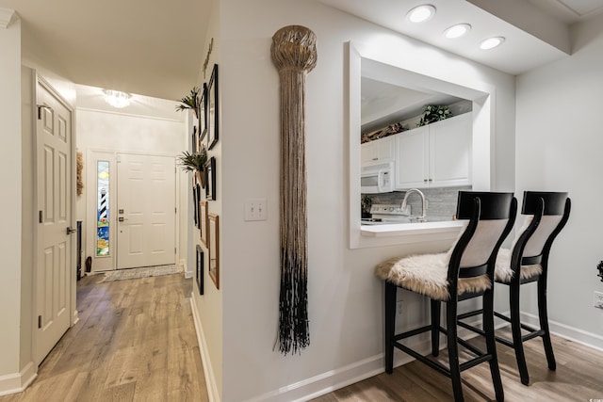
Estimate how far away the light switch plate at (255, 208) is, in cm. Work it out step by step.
Endpoints: (256, 198), (256, 221)
Real size ≈ 12.4 cm
Size in the image = 221 - 198 = 23 px
Focal length ≈ 280 px
Distance from the camera = focal length * real size / size in the image = 280 * 12.4 / 23 = 151.0 cm
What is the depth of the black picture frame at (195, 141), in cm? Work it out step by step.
Endpoints: (194, 125), (195, 152)
Real size ≈ 27.9 cm
Size in the image = sqrt((195 - 194)^2 + (152 - 125)^2) = 27 px
Distance from the camera = focal length * real size / size in the image = 280 * 27.9 / 27 = 289.3 cm
